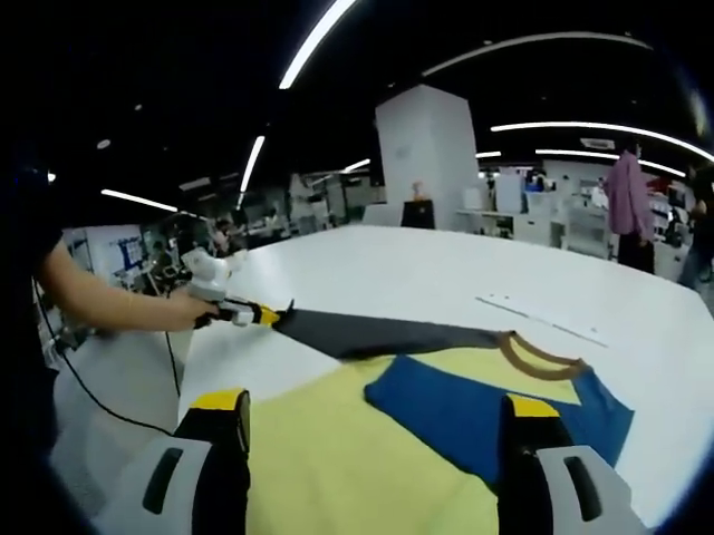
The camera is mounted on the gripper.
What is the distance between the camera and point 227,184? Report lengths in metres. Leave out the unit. 4.388
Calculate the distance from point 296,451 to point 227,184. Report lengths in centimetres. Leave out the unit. 588.9
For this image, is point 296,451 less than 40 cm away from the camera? Yep.
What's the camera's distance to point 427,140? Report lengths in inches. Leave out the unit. 96.2
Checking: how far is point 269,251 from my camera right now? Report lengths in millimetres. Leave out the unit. 1369
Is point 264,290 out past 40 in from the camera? Nope.
